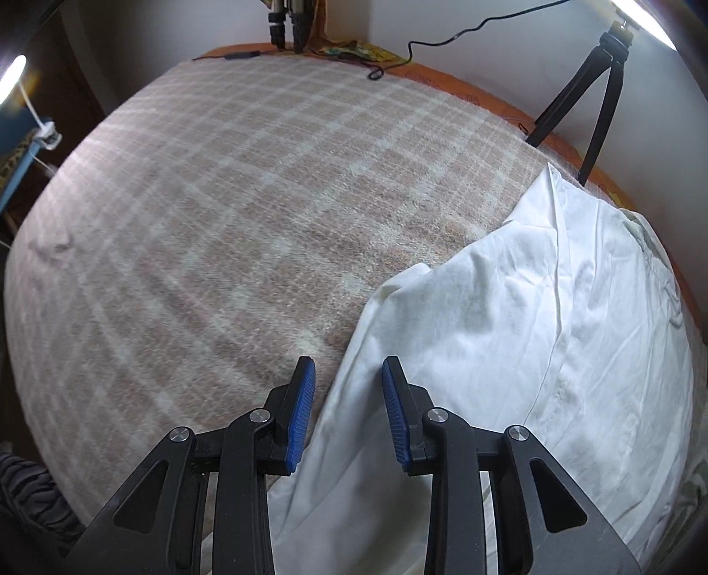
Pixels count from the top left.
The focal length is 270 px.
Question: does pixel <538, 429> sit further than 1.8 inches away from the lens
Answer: Yes.

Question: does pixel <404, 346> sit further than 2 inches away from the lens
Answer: Yes.

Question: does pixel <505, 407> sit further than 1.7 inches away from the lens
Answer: Yes.

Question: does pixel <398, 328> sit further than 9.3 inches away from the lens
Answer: No.

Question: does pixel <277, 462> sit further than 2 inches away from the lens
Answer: Yes.

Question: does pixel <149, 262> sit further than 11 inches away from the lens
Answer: No.

